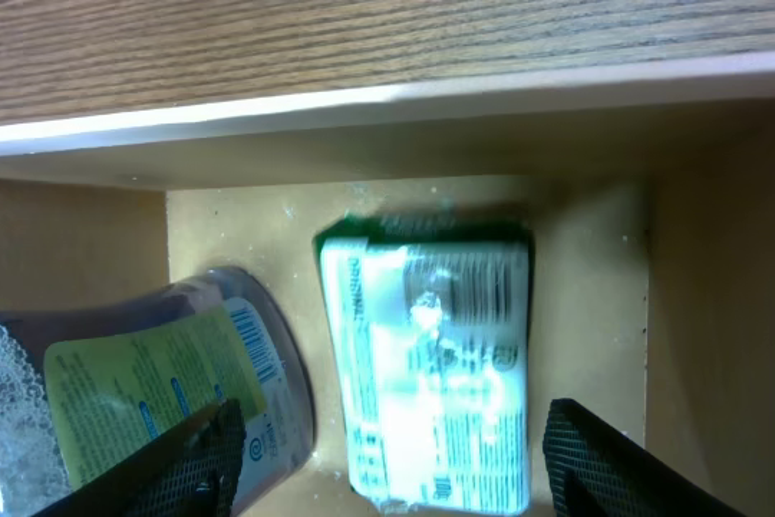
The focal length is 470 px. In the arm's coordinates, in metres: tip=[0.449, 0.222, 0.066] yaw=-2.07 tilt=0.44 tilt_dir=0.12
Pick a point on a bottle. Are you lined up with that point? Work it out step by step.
Bottle: at (63, 387)
Where the gripper would land: (411, 385)
Error right in the image: about -0.074 m
Error up in the image: about 0.003 m
Image right, in the arm's axes = (cos(yaw), sin(yaw)) = (cos(-2.07), sin(-2.07)) = (-0.479, -0.878)
Image up, in the arm's axes = (-sin(yaw), cos(yaw)) = (0.878, -0.479)
Move = error right * image right + error up * image up = -0.074 * (-0.479, -0.878) + 0.003 * (0.878, -0.479) = (0.038, 0.064) m
New position = tip + move = (0.449, 0.222) + (0.038, 0.064) = (0.487, 0.286) m
Distance to move = sqrt(0.038^2 + 0.064^2) = 0.074 m
Lined up (within 0.02 m)? 0.074 >= 0.02, so no
